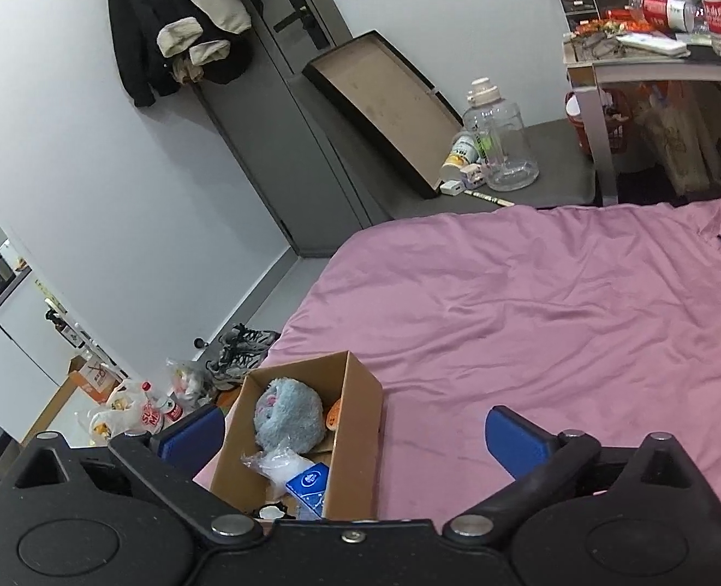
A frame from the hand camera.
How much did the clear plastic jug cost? I can't tell its price from the photo.
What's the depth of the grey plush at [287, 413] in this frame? 42.4cm
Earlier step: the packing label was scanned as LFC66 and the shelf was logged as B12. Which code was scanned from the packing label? LFC66
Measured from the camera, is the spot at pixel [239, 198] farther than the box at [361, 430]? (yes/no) Yes
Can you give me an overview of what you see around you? I see a room with a bed covered in a pink sheet, and an open cardboard box holding a fluffy item and some packets. Behind the bed are a grey door with clothes hanging by it, a dark surface with a clear jug, and part of a cluttered table. Shoes and plastic bags sit on the floor to the left.
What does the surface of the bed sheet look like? The sheet is plain pink with many soft wrinkles and no printed pattern.
